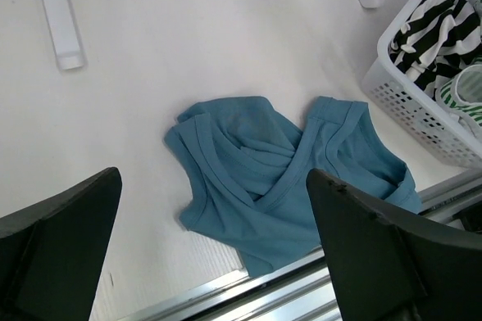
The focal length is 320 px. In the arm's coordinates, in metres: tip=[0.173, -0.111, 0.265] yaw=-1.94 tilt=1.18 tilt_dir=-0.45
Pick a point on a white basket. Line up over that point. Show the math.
White basket: pixel (453, 146)
Spot straight below the gripper: (173, 212)
Gap right in the image ≈ 0.376 m
Gap up in the image ≈ 0.095 m
Image right, in the arm's axes = (cos(yaw), sin(yaw)) = (cos(-1.94), sin(-1.94)) = (-0.361, -0.933)
Image up, in the arm's axes = (-sin(yaw), cos(yaw)) = (0.933, -0.361)
Move = gap right × image right + gap up × image up = 0.376 × (-0.361, -0.933) + 0.095 × (0.933, -0.361) = (-0.047, -0.385) m
New position = tip + move = (0.173, -0.111) + (-0.047, -0.385) = (0.126, -0.496) m
Distance to move = √((-0.047)² + (-0.385)²) = 0.388 m
Lined up before moving (within 0.02 m)? 0.388 ≥ 0.02, so no
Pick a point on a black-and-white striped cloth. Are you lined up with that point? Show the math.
Black-and-white striped cloth: pixel (437, 42)
Spot straight below the gripper: (173, 212)
Gap right in the image ≈ 0.328 m
Gap up in the image ≈ 0.223 m
Image right, in the arm's axes = (cos(yaw), sin(yaw)) = (cos(-1.94), sin(-1.94)) = (-0.361, -0.933)
Image up, in the arm's axes = (-sin(yaw), cos(yaw)) = (0.933, -0.361)
Move = gap right × image right + gap up × image up = 0.328 × (-0.361, -0.933) + 0.223 × (0.933, -0.361) = (0.090, -0.387) m
New position = tip + move = (0.173, -0.111) + (0.090, -0.387) = (0.263, -0.498) m
Distance to move = √(0.090² + (-0.387)²) = 0.397 m
Lined up (within 0.02 m)? 0.397 ≥ 0.02, so no
